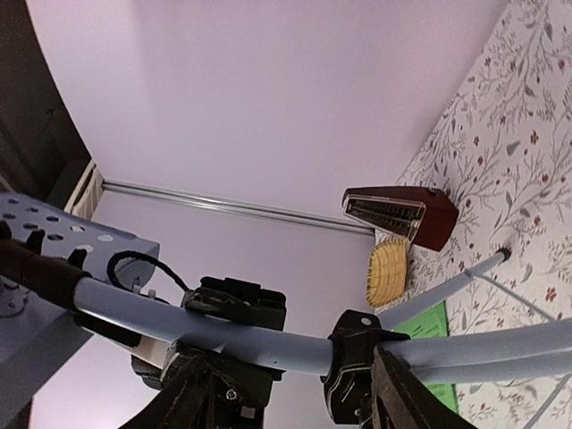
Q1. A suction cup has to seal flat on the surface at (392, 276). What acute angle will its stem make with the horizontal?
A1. 83°.

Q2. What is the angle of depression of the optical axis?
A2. 2°.

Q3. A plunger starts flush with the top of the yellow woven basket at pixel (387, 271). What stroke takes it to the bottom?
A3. 2.5cm.

